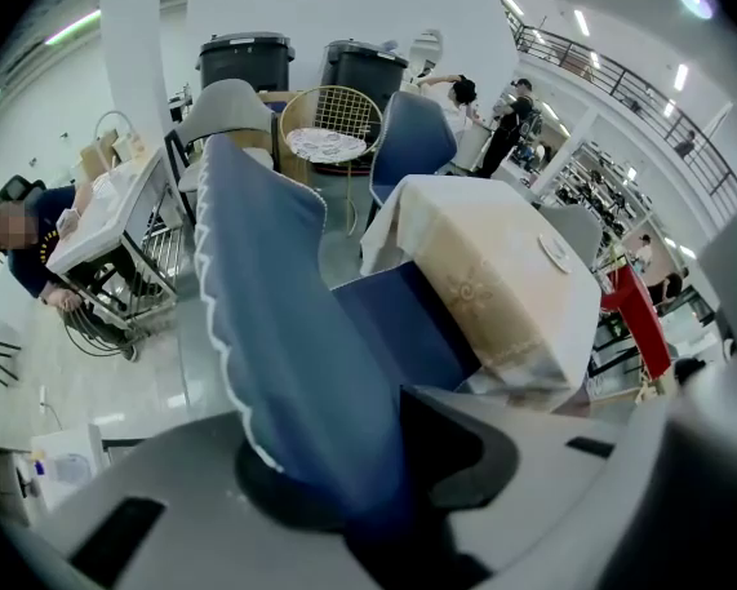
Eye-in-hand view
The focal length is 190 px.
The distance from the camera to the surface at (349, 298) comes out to 49 cm.
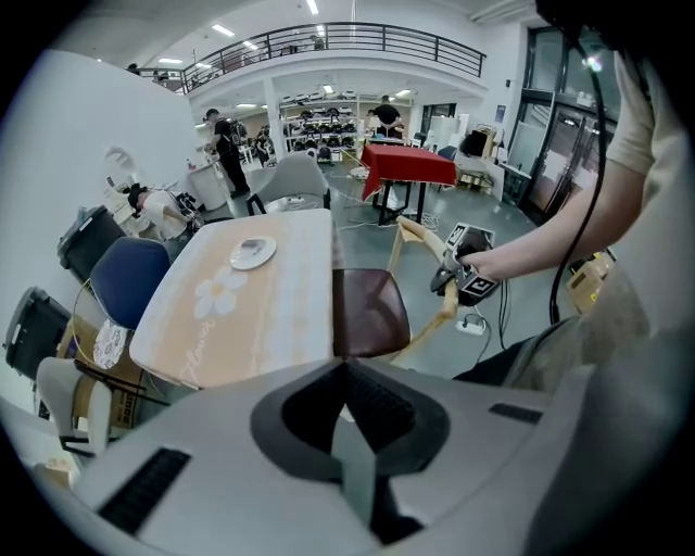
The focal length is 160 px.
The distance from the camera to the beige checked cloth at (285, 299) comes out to 36 cm.
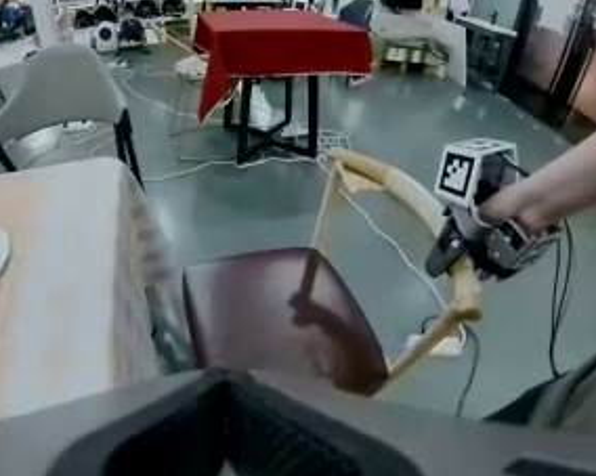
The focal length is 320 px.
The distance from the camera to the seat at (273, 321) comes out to 62 cm.
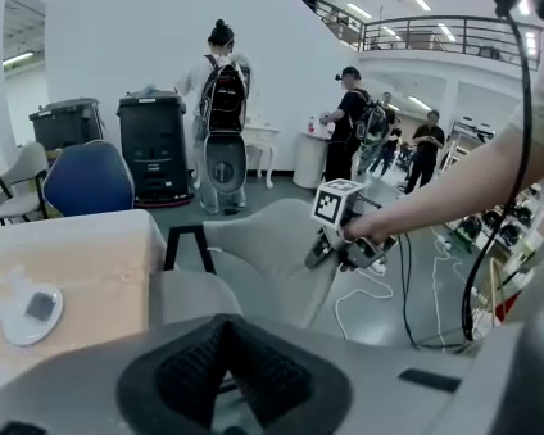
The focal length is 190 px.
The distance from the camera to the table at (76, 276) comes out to 29 cm.
